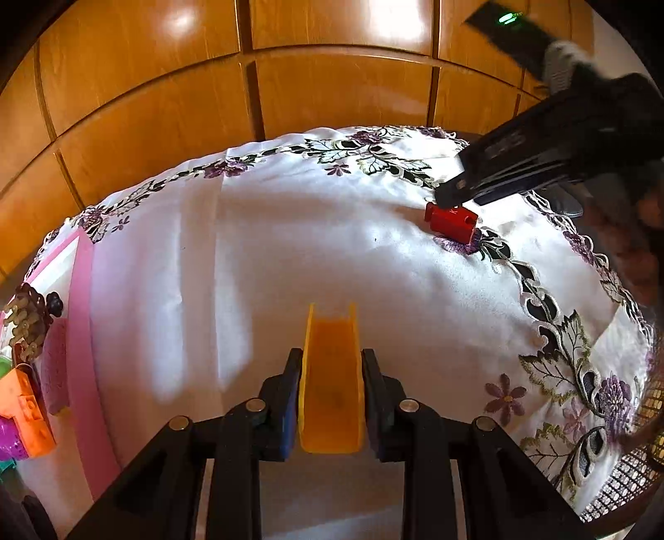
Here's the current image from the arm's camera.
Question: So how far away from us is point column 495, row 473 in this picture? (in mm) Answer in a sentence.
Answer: Seen from the camera, point column 495, row 473 lies at a depth of 42 millimetres.

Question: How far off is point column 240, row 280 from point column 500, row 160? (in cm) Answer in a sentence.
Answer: The distance of point column 500, row 160 from point column 240, row 280 is about 16.0 centimetres.

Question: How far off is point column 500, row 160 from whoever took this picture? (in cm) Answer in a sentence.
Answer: Point column 500, row 160 sits 8.1 centimetres from the camera.

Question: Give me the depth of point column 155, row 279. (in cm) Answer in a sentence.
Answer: The depth of point column 155, row 279 is 15.8 centimetres.

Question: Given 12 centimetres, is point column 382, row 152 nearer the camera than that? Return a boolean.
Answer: False

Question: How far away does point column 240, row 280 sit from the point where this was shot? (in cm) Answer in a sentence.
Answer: Relative to the camera, point column 240, row 280 sits at a depth of 15.8 centimetres.

